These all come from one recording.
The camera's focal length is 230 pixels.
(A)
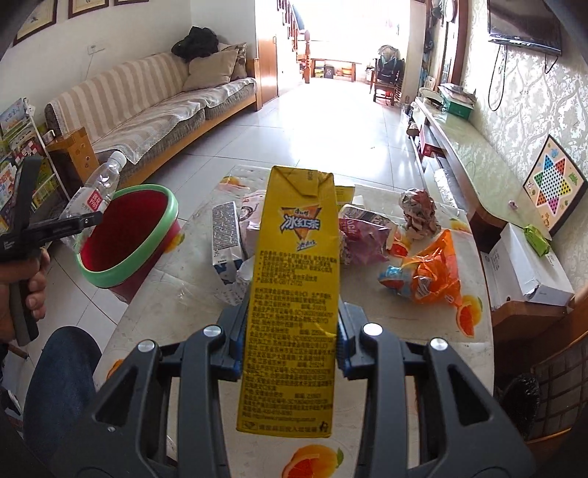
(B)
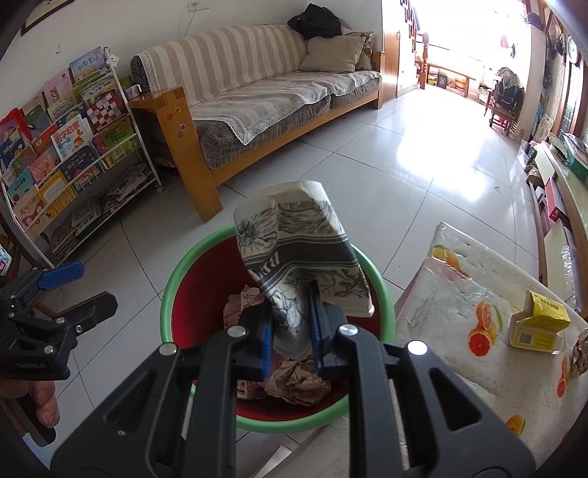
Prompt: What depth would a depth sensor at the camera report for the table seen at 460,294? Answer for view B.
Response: It's roughly 0.221 metres from the lens.

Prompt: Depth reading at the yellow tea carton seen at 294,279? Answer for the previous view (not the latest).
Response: I'd say 0.091 metres.

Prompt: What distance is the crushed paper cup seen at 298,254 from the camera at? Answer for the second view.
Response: Around 0.107 metres.

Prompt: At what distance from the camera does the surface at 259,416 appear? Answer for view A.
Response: I'd estimate 0.063 metres.

